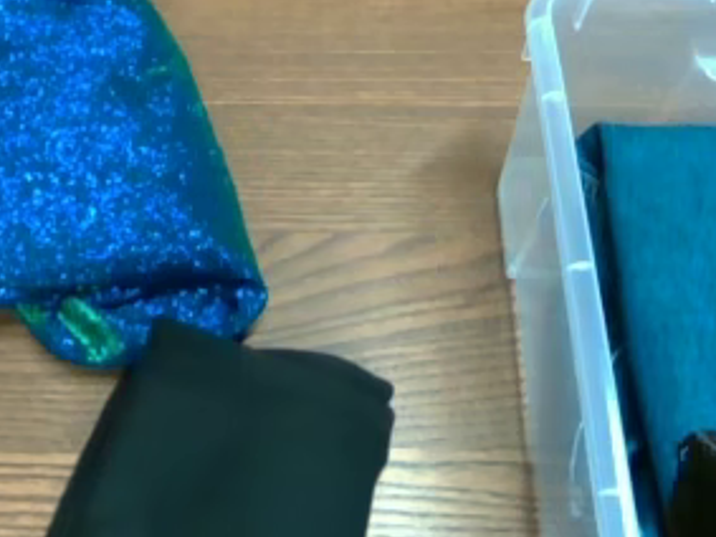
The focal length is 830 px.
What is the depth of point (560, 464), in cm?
35.8
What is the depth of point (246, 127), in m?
0.500
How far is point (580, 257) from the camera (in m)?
0.303
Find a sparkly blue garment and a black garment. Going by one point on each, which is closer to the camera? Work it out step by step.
Sparkly blue garment: at (67, 219), depth ≈ 39.6 cm
Black garment: at (208, 525), depth ≈ 32.8 cm
Comparison: 32.8 < 39.6
Closer to the camera: black garment
